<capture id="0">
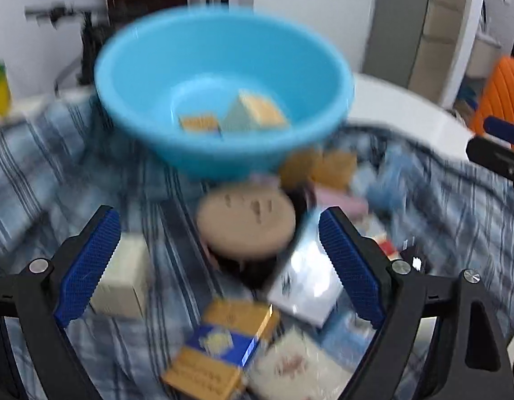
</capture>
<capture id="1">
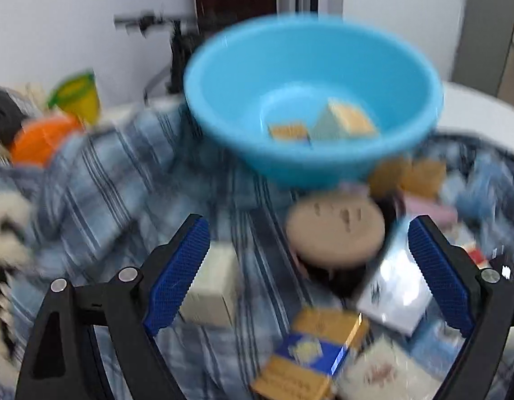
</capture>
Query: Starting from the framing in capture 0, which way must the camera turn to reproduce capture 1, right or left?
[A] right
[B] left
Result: [B] left
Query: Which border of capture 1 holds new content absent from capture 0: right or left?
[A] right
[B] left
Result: [B] left
